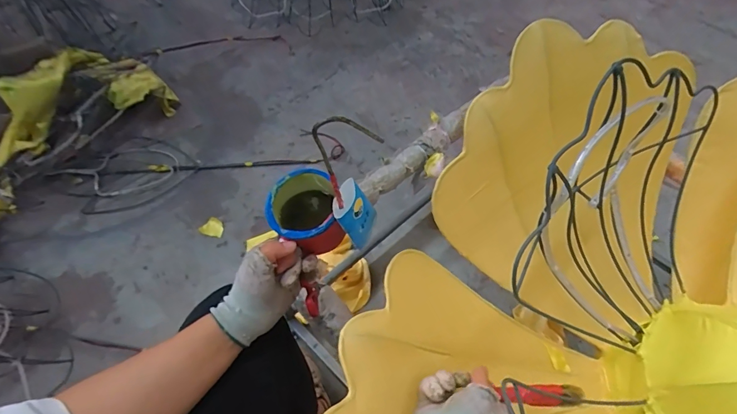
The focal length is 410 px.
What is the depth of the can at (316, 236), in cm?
50.3
